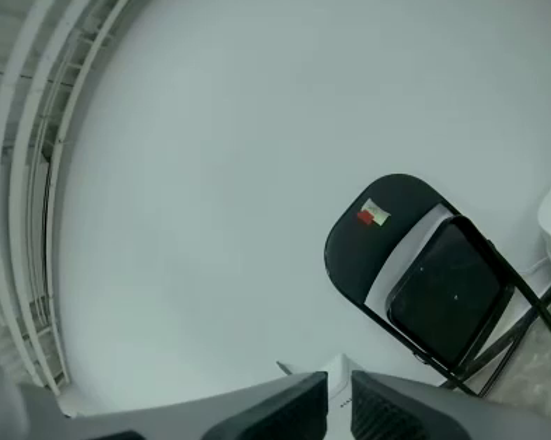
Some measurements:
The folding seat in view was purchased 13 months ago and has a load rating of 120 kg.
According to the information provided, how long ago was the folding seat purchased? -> 13 months ago
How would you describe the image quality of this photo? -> Slightly soft, with muted colours
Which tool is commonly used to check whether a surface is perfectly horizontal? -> A spirit level
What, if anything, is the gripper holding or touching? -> A white item is visible at the gap between the fingers, but it is unclear whether the gripper is touching it.
Which one is farther, camera-wise: the surface at (275,94) or the chair seen at (440,287)? -> the surface at (275,94)
How far is the chair seen at (440,287) located from the surface at (275,94)? I need it in cm. Round it. -> around 86 centimeters
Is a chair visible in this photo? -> Yes, a chair is visible on the right side of the photo.
Estimate the camera's range to the surface at (446,110). I need it in cm. Round it. -> around 56 centimeters
